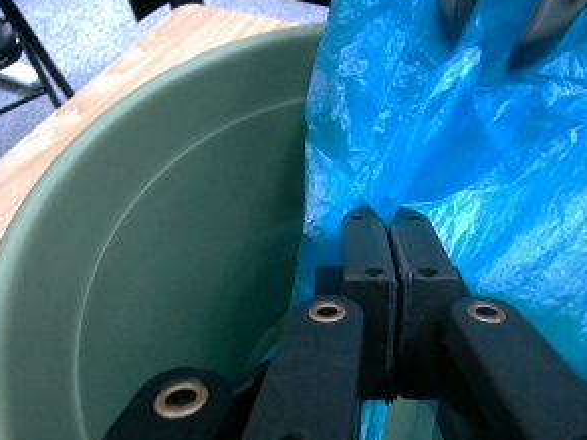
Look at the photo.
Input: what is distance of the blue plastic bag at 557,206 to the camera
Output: About 4.2 inches.
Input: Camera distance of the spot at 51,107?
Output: About 59.3 inches.
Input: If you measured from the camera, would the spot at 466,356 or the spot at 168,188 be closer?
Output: The spot at 466,356.
